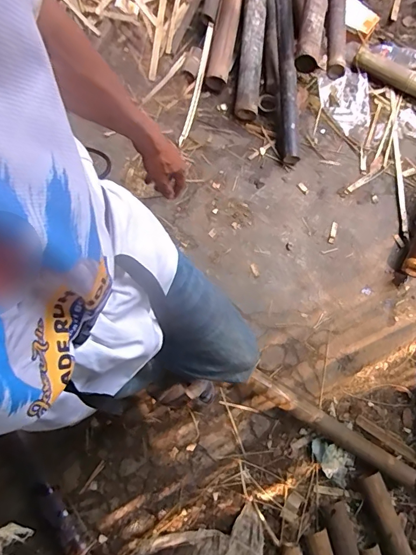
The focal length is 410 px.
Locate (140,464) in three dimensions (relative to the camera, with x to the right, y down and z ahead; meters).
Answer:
(-0.202, 0.600, 1.293)

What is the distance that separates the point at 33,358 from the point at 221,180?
132.7cm

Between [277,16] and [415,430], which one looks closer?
[415,430]

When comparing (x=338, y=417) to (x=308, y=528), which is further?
(x=338, y=417)

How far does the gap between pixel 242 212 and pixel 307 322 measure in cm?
47.7

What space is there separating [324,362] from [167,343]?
829 mm

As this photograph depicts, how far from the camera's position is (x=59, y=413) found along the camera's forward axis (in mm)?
521

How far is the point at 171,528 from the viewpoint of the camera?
1271 millimetres

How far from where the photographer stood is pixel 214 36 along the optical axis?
1711mm

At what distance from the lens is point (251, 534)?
1.207 meters

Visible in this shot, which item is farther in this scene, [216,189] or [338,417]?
[216,189]

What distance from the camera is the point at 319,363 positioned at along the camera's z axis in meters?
1.360

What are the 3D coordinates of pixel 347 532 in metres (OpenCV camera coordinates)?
(0.443, 0.803, 1.169)

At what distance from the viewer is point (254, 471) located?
131.1 cm

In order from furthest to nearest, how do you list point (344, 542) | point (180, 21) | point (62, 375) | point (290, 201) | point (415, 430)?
point (180, 21) > point (290, 201) > point (415, 430) > point (344, 542) > point (62, 375)

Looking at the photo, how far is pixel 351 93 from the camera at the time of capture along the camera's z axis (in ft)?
5.524

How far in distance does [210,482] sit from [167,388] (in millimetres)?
335

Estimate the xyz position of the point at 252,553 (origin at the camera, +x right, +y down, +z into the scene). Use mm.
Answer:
(143, 853, 1180)

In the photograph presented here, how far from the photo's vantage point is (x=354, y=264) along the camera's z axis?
4.743ft

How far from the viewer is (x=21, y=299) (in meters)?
0.339

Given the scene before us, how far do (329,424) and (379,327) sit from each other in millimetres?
386

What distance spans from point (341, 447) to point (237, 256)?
758 mm

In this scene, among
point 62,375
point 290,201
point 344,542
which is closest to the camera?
point 62,375
